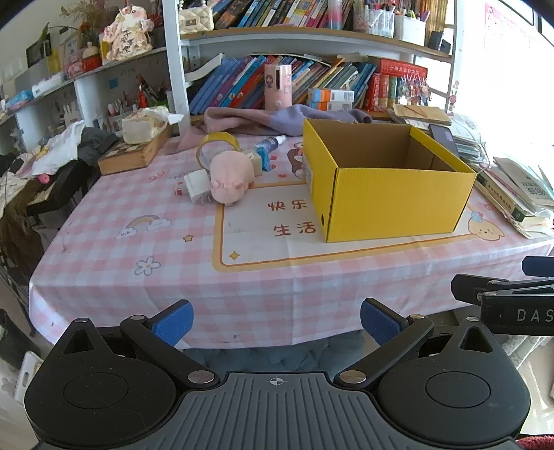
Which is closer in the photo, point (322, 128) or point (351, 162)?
point (322, 128)

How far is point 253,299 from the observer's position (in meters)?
0.34

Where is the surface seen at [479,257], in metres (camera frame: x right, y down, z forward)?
(0.345, 0.033, 0.346)

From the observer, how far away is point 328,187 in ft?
1.08

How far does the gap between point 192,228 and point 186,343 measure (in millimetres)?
209

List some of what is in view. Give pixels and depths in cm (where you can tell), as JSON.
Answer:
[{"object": "yellow tape roll", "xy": [216, 147]}, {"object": "pink checked tablecloth", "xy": [145, 221], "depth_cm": 41.2}, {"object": "white plug adapter", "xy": [197, 185], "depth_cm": 43.4}, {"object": "small beige block", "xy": [254, 160]}, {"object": "pink pig toy", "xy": [230, 176], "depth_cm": 40.4}, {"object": "crumpled purple cloth", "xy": [277, 119], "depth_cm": 65.5}]

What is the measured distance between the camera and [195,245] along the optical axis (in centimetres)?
36.7

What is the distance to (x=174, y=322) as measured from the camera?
0.369ft

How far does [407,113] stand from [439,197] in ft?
1.59

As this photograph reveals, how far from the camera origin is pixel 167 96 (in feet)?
2.34

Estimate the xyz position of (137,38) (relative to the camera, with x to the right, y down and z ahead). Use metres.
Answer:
(-0.420, -0.596, 0.506)

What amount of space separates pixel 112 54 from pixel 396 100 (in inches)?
37.38

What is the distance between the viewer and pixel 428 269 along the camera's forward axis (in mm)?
343

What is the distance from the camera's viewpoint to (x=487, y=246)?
35.5 cm

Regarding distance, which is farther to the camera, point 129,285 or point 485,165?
point 485,165

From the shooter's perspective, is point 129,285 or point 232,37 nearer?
point 129,285

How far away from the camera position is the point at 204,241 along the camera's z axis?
1.219ft

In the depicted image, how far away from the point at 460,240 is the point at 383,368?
0.42 m
